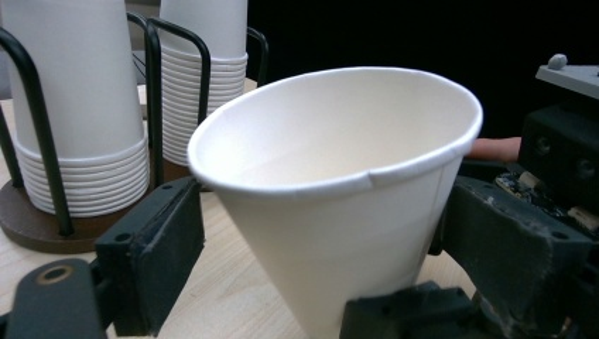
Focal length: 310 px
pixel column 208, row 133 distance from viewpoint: 3.8 inches
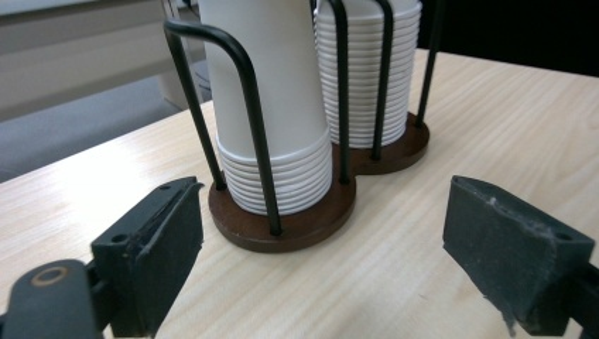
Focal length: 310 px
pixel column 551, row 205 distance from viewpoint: 8.0 inches
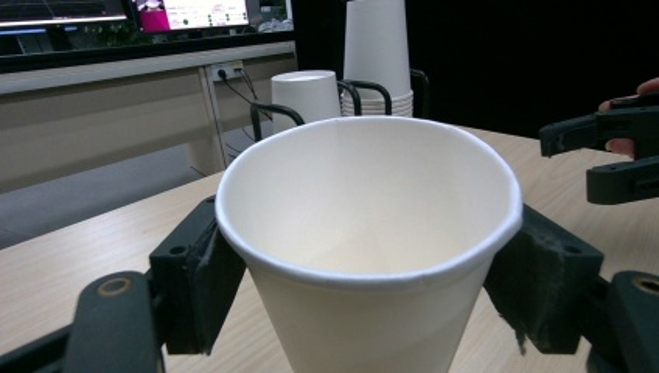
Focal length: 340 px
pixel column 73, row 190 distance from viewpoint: 76.9 inches
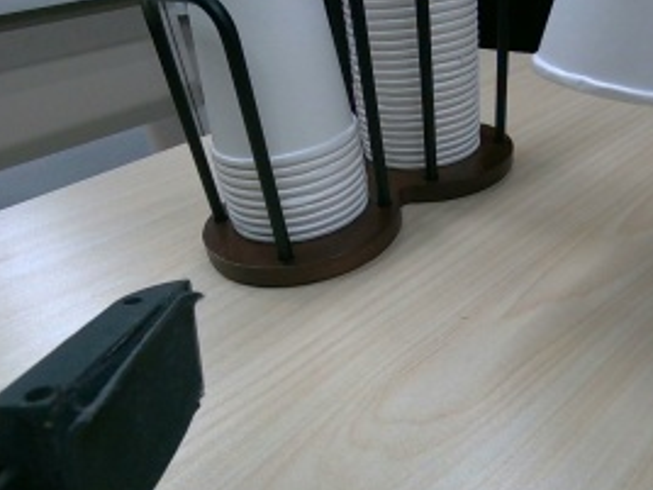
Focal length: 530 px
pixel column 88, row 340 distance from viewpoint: 3.0 inches
